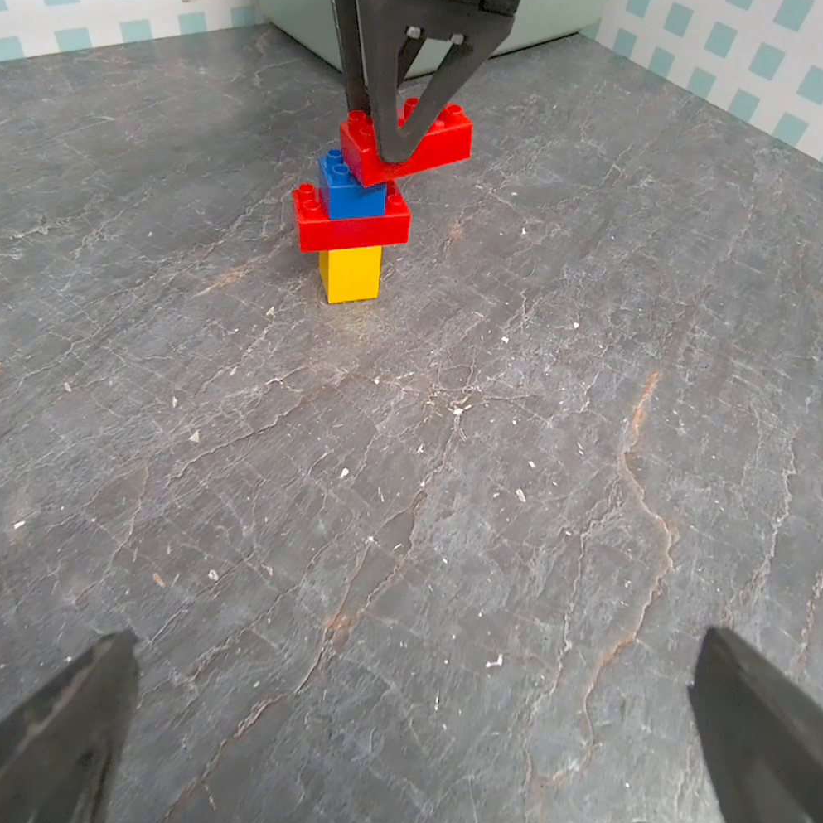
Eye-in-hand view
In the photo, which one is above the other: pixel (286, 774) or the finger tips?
The finger tips
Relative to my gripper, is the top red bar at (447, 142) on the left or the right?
Right
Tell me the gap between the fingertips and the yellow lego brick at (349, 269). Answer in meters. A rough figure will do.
About 0.26 m
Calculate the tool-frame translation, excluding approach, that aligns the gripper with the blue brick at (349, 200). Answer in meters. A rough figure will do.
Left by 0.03 m and up by 0.02 m
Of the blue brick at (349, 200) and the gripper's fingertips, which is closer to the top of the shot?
The blue brick at (349, 200)
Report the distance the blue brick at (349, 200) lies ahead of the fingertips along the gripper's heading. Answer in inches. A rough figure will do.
About 9 in
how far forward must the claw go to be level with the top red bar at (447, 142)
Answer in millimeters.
About 241 mm
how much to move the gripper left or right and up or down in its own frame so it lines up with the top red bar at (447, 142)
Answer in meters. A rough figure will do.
Right by 0.02 m and up by 0.05 m
